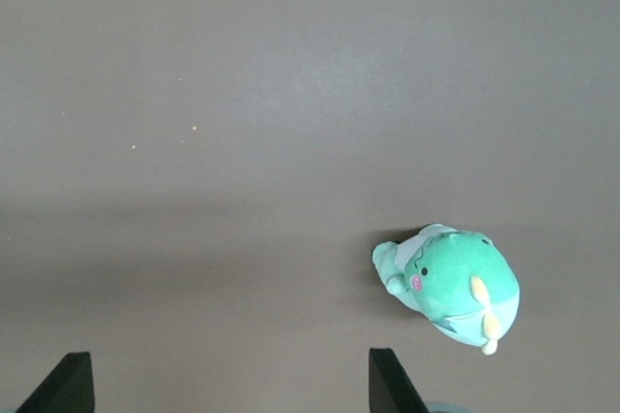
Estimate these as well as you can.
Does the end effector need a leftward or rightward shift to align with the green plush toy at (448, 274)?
right

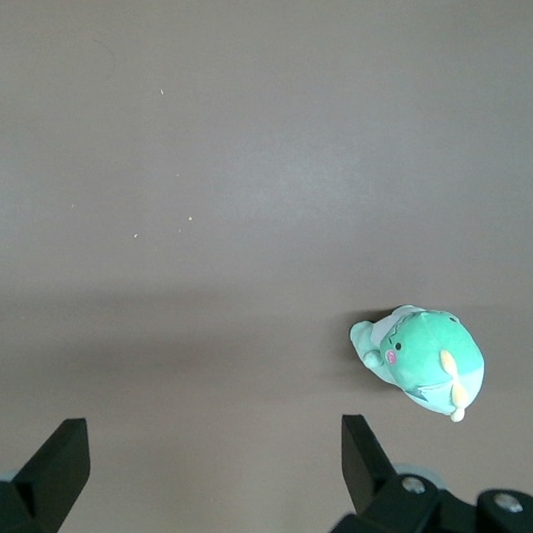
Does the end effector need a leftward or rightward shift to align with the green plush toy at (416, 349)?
right

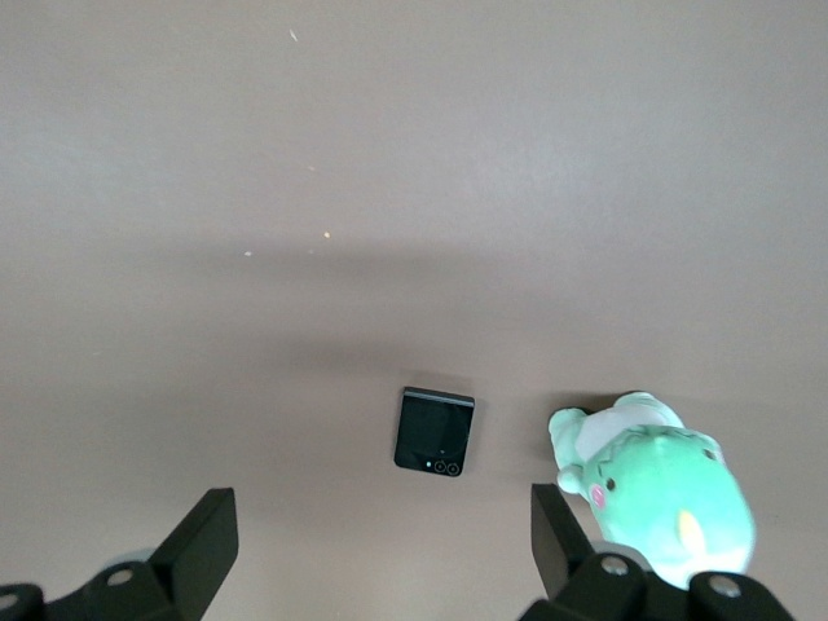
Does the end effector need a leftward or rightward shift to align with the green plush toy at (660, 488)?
right

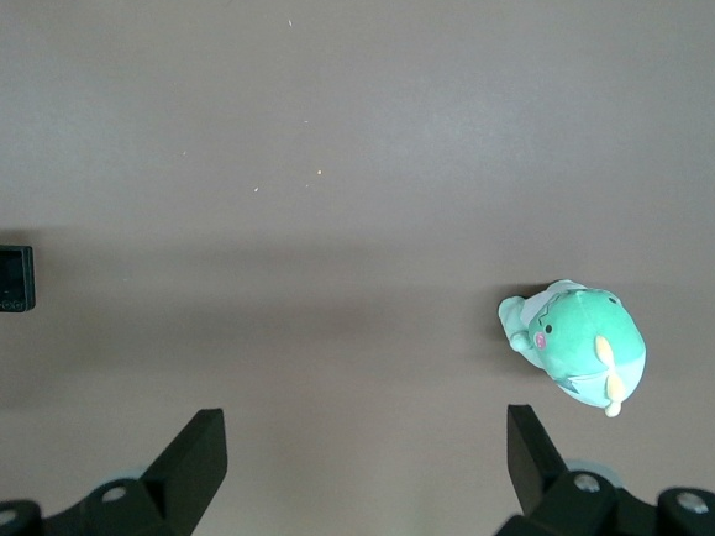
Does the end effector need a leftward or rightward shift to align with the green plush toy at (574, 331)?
right

